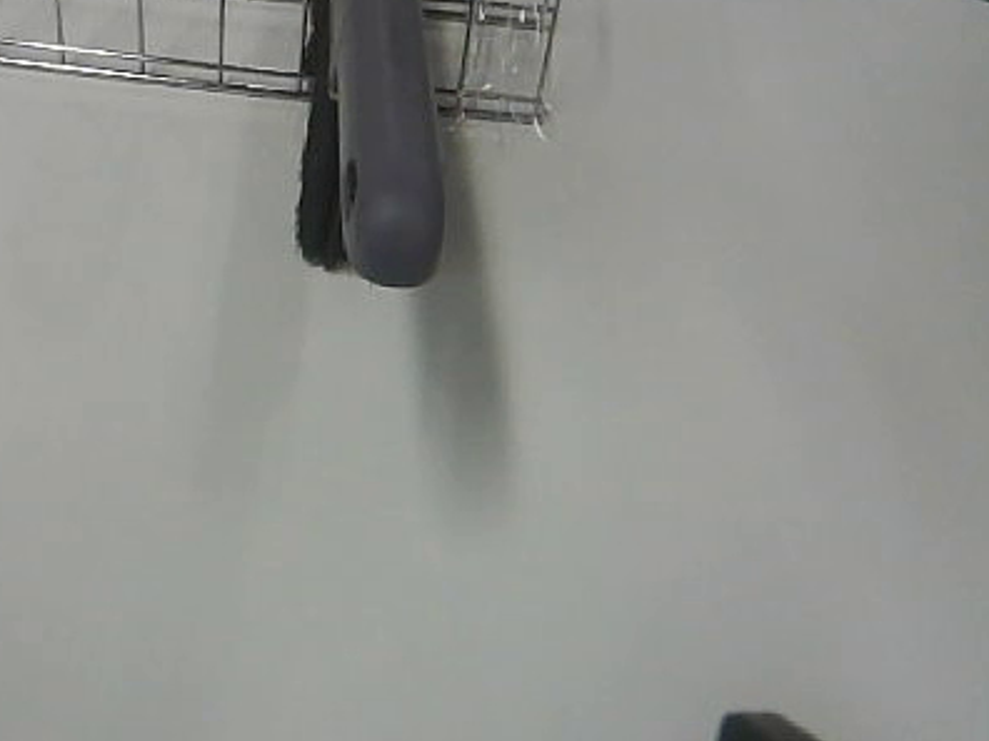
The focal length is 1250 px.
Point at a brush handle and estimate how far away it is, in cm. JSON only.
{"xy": [390, 178], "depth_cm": 31.6}
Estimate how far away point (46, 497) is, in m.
0.418
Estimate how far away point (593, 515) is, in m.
0.427
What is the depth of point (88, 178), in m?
0.523
